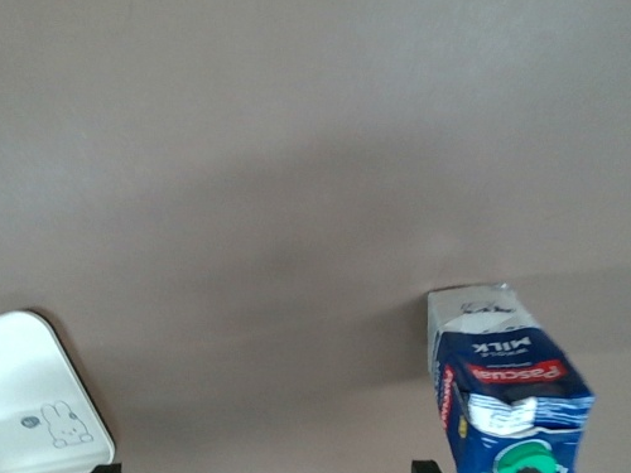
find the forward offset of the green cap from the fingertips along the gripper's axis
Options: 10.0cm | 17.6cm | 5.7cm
10.0cm
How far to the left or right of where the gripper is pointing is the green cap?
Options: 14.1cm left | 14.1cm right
14.1cm right
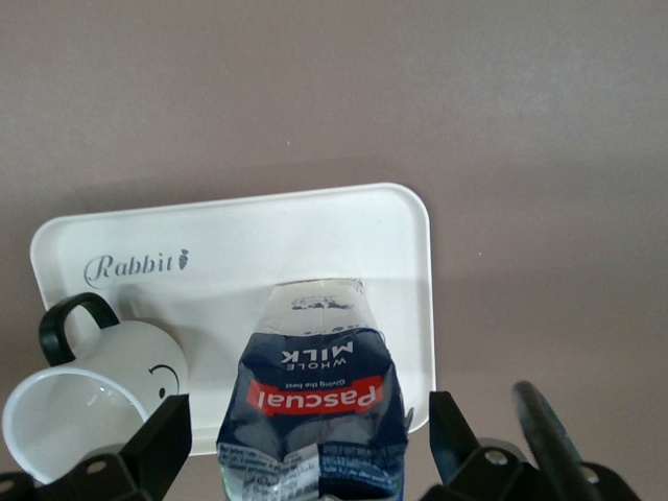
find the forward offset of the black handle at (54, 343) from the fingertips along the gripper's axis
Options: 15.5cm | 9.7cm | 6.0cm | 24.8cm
9.7cm
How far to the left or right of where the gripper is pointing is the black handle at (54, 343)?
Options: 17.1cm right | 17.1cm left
17.1cm left
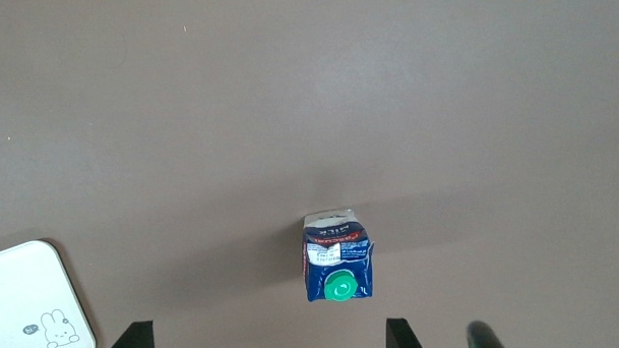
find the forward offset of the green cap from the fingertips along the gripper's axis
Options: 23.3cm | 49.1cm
23.3cm
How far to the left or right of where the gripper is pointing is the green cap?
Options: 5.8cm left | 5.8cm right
5.8cm right
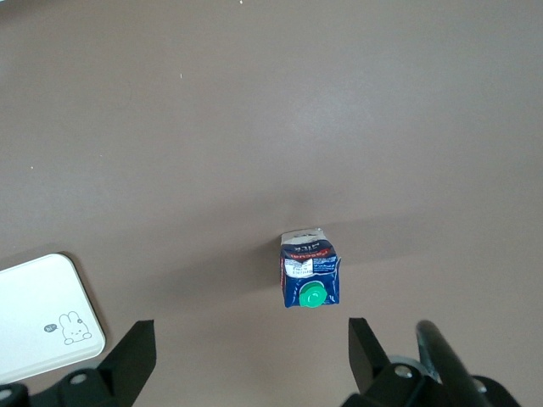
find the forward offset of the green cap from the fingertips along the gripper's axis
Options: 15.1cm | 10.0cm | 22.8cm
22.8cm
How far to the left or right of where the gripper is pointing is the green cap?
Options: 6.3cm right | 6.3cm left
6.3cm right
